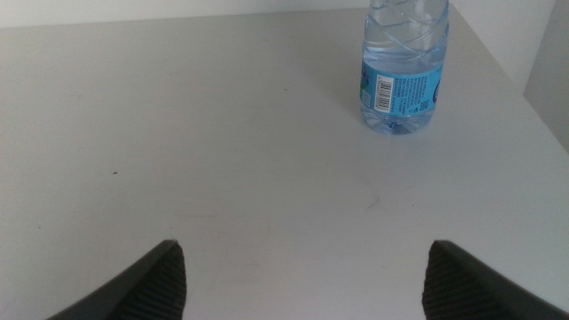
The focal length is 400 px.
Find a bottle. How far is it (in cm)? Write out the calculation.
Pixel: (405, 36)
Edge pixels: (362, 63), (441, 68)
Size in the image = sqrt((441 - 362)^2 + (68 - 63)^2) = 79 px
Real size: about 6.0 cm
Depth = focal length * real size / size in the image = 400 * 6.0 / 79 = 30.4 cm
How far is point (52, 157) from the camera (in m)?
0.361
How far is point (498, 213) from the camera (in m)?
0.276
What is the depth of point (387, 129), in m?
0.348
